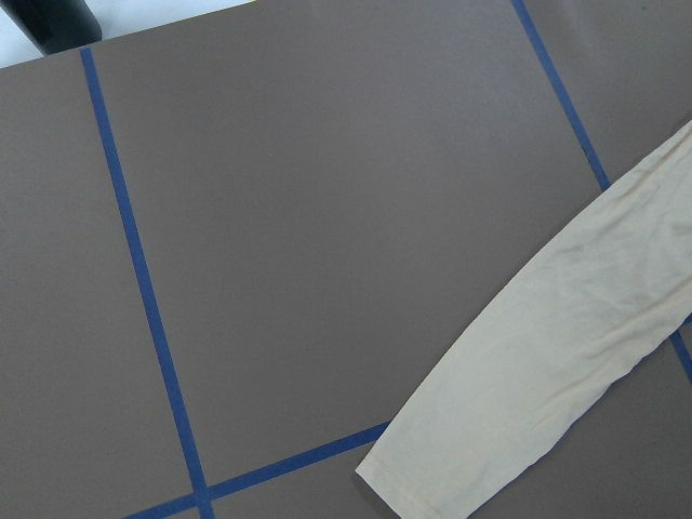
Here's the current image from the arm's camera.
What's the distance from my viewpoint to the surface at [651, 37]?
The camera is 477 mm from the surface at [651, 37].
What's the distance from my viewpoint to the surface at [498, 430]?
The camera is 389 mm from the surface at [498, 430].
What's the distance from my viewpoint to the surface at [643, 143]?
The camera is 453 mm from the surface at [643, 143].
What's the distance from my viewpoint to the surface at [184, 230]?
The camera is 414 mm from the surface at [184, 230].
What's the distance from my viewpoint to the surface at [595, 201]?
The camera is 435 mm from the surface at [595, 201].
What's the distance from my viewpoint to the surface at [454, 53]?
The camera is 463 mm from the surface at [454, 53].
